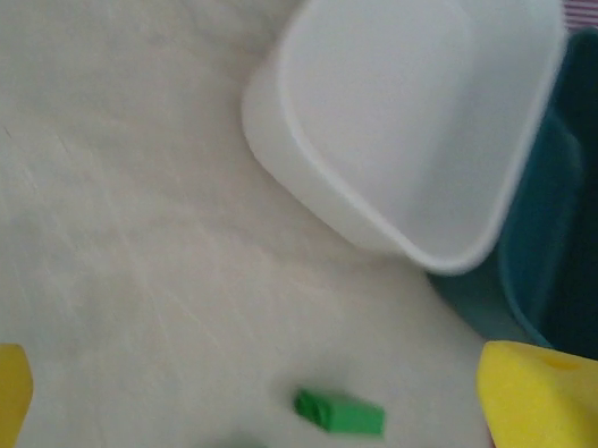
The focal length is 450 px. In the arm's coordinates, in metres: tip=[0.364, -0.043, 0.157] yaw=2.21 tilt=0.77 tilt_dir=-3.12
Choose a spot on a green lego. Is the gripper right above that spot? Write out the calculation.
Green lego: pixel (340, 414)
Going straight down, the gripper lands at: (107, 310)
Error right in the picture ≈ 0.115 m
Error up in the picture ≈ -0.057 m
Picture right, in the arm's axes = (cos(yaw), sin(yaw)) = (cos(2.21), sin(2.21)) = (-0.597, 0.803)
Picture up, in the arm's axes = (-sin(yaw), cos(yaw)) = (-0.803, -0.597)
Move = error right × picture right + error up × picture up = 0.115 × (-0.597, 0.803) + (-0.057) × (-0.803, -0.597) = (-0.023, 0.126) m
Target = tip + move = (0.364, -0.043) + (-0.023, 0.126) = (0.341, 0.083) m
Distance to move = √((-0.023)² + 0.126²) = 0.128 m
Lined up (within 0.02 m)? 0.128 ≥ 0.02, so no
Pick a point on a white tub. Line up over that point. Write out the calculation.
White tub: pixel (403, 94)
Going straight down, the gripper lands at: (107, 310)
Error right in the picture ≈ 0.201 m
Error up in the picture ≈ 0.142 m
Picture right, in the arm's axes = (cos(yaw), sin(yaw)) = (cos(2.21), sin(2.21)) = (-0.597, 0.803)
Picture up, in the arm's axes = (-sin(yaw), cos(yaw)) = (-0.803, -0.597)
Move = error right × picture right + error up × picture up = 0.201 × (-0.597, 0.803) + 0.142 × (-0.803, -0.597) = (-0.234, 0.077) m
Target = tip + move = (0.364, -0.043) + (-0.234, 0.077) = (0.130, 0.034) m
Distance to move = √((-0.234)² + 0.077²) = 0.246 m
Lined up to begin with (within 0.02 m)? 0.246 ≥ 0.02, so no
